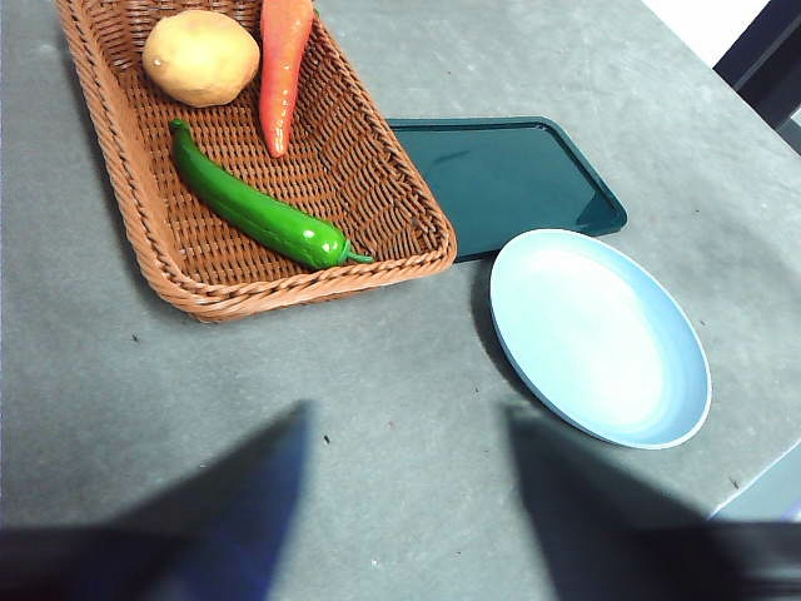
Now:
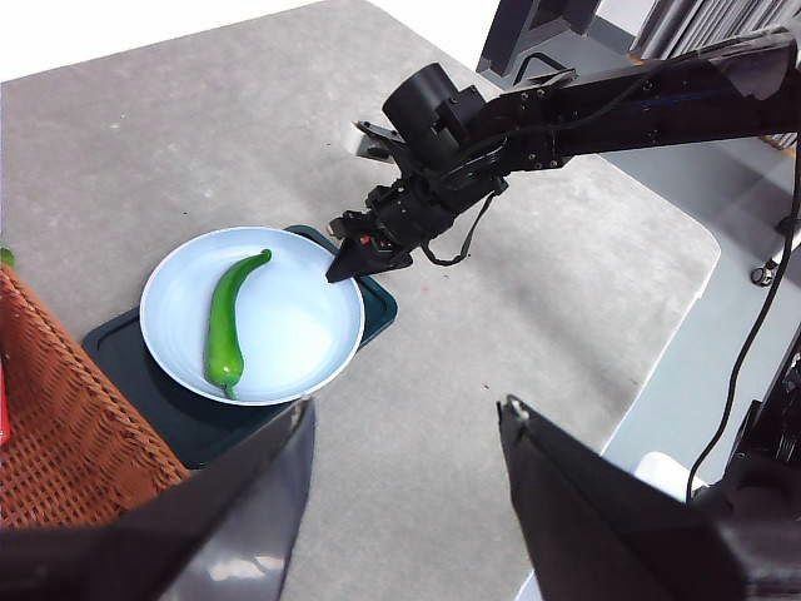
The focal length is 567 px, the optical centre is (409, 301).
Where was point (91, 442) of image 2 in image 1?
[356, 182]
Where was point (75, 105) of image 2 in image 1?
out of view
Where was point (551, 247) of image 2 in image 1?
[778, 240]
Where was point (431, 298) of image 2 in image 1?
[657, 228]
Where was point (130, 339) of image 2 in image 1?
hidden
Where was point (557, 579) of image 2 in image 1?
on the gripper
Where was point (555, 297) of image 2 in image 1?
[778, 281]
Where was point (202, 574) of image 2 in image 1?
on the gripper
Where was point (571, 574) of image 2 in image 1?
on the gripper
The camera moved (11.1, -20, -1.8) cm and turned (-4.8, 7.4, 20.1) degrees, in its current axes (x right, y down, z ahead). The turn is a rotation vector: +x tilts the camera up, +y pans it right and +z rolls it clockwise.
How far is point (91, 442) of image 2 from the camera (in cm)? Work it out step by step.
Match in image 1: (356, 182)
Lens distortion: small
Without the rotation = (356, 182) rotated by (4.8, -7.4, -20.1) degrees = (232, 169)
Shift in y = 169 - 442 = -273 px
Pixels from centre = 169 - 301 = -132 px
Depth = (focal length * move down - pixels from centre * move ahead) / shift = (567 * (-20) - (-132) * (-1.8)) / (-273) = (-11340 - 237.6) / (-273) = -11577.6 / (-273) = 42.4 cm
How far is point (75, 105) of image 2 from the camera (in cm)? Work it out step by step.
Match in image 1: out of view, so can't triangulate
Depth by eye ~ 69.2 cm
